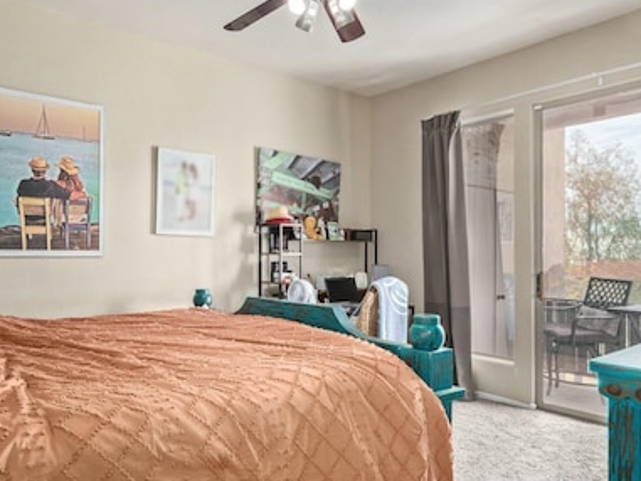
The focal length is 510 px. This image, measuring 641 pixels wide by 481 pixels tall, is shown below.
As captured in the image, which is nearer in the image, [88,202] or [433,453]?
[433,453]

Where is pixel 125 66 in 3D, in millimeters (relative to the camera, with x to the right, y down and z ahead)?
(-1397, -1241, 3550)

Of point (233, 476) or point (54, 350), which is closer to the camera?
point (233, 476)

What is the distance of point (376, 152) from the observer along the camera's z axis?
5247 mm

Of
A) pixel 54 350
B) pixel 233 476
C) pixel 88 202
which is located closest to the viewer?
pixel 233 476

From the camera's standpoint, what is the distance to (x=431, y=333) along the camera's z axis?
2.01 metres

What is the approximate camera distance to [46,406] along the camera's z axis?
1.09 meters

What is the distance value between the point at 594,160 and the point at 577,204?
325 millimetres

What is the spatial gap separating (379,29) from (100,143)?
2099mm

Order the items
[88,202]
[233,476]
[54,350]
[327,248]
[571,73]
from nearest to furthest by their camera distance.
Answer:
[233,476] → [54,350] → [88,202] → [571,73] → [327,248]

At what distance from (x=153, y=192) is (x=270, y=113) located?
4.41 ft

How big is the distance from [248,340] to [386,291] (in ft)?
5.38

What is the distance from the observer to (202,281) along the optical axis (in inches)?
156

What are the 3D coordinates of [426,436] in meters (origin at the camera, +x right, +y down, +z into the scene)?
(0.36, 0.68, 1.83)

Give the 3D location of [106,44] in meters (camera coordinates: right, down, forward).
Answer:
(-1.49, -1.36, 3.45)

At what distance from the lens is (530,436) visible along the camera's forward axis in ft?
11.4

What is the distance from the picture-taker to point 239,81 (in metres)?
4.25

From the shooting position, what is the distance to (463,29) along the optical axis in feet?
12.5

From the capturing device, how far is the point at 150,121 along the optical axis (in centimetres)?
368

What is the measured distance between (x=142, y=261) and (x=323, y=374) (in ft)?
7.83

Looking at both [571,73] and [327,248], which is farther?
[327,248]

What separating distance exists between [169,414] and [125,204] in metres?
2.63

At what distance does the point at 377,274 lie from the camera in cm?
500
